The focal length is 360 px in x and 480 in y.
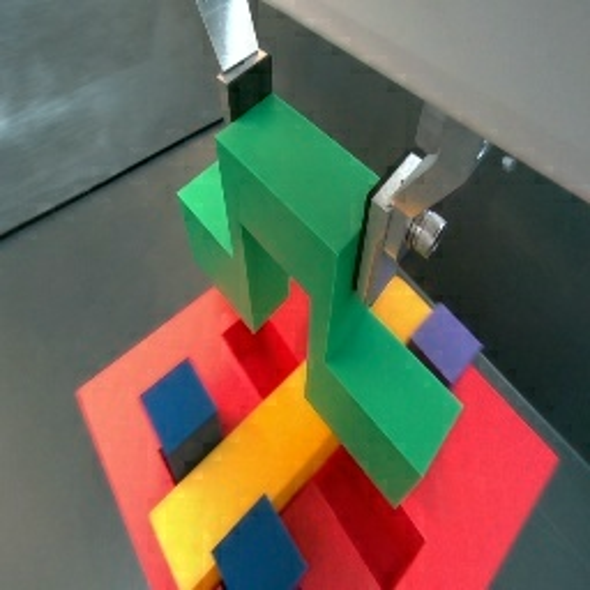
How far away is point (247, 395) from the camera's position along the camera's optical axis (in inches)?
9.69

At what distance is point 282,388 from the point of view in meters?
0.22

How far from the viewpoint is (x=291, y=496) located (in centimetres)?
21.5

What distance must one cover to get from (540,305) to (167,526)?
0.947 feet

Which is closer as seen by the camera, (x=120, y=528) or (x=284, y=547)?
(x=284, y=547)

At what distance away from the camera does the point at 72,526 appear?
0.25 metres

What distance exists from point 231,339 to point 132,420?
0.08m

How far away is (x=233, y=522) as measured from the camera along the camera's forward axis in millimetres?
183

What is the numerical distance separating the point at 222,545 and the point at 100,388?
139 mm

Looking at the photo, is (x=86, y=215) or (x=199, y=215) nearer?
(x=199, y=215)

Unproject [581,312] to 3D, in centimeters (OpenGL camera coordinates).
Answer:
(21.3, -1.0, -25.8)

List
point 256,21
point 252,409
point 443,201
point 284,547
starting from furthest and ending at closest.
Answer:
point 256,21 → point 443,201 → point 252,409 → point 284,547

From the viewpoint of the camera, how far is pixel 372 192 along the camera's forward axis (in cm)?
10.9

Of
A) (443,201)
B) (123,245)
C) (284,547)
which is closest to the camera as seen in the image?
(284,547)

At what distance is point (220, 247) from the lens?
0.19 metres

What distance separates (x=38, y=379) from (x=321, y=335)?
280 mm

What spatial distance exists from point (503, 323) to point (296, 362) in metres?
0.18

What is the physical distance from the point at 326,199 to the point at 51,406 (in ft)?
0.93

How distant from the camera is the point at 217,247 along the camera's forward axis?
0.626 feet

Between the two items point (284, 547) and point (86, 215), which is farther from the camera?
point (86, 215)

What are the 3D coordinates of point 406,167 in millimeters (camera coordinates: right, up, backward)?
(36, 29, -109)

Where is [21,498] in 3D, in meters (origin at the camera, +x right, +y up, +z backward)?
(-0.195, -0.112, -0.261)

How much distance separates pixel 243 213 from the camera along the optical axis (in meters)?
0.15
